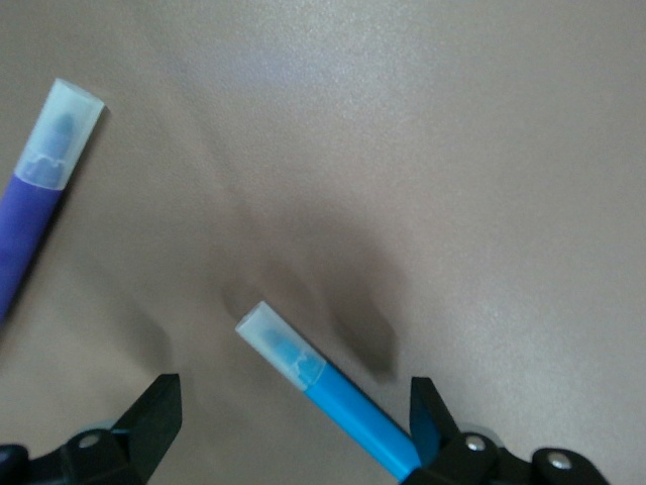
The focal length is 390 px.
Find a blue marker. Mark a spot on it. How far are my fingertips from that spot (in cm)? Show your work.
Where the fingertips would meet: pixel (299, 386), depth ≈ 16.4 cm
Blue marker: pixel (263, 328), depth ≈ 15.0 cm
Forward = object depth - fingertip depth = 15.0 - 16.4 = -1.4 cm
Right of the fingertips ≈ -1.3 cm
Down from the fingertips ≈ -2.7 cm
Total distance = √(forward² + right² + down²) = √((-1.4)² + (-1.3)² + (-2.7)²) = 3.3 cm
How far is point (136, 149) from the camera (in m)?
0.144
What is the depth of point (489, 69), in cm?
14.0
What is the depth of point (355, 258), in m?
0.153
